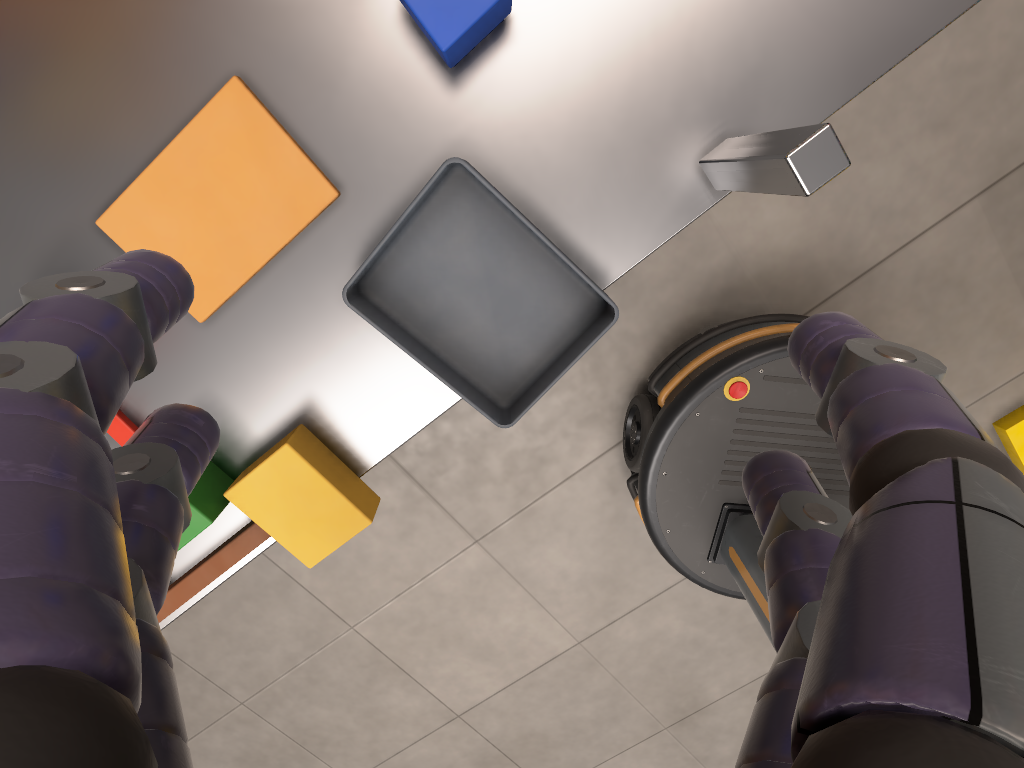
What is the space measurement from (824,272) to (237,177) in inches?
46.84

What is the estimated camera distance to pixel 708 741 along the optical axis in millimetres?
1697

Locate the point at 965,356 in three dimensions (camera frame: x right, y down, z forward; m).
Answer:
(1.043, -0.063, 1.252)

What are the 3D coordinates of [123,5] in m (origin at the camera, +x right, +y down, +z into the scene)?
(-0.233, -0.227, 0.326)

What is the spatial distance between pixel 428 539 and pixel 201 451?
1321mm

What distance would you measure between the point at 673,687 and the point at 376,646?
877 mm

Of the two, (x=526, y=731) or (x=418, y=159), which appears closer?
(x=418, y=159)

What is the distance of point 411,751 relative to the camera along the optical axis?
1.687 meters

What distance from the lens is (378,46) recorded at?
0.337 meters

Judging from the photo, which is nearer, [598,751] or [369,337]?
[369,337]

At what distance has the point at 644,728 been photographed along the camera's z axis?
5.480ft

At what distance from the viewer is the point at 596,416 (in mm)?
1289

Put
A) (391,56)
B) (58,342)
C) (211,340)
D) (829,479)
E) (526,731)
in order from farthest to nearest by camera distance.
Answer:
(526,731) > (829,479) > (211,340) > (391,56) > (58,342)

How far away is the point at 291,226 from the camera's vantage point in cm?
36.6

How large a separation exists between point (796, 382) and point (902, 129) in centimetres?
57.1

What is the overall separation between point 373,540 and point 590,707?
2.795ft

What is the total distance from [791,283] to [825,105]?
0.924 meters

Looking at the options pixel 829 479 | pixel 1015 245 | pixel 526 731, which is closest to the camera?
pixel 829 479

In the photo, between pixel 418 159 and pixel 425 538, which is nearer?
pixel 418 159

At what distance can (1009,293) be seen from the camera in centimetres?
120.1

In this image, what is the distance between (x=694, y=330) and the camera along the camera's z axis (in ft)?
3.994

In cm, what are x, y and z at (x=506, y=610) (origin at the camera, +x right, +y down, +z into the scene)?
(-1.5, 62.1, 149.4)

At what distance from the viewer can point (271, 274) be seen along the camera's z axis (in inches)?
15.17
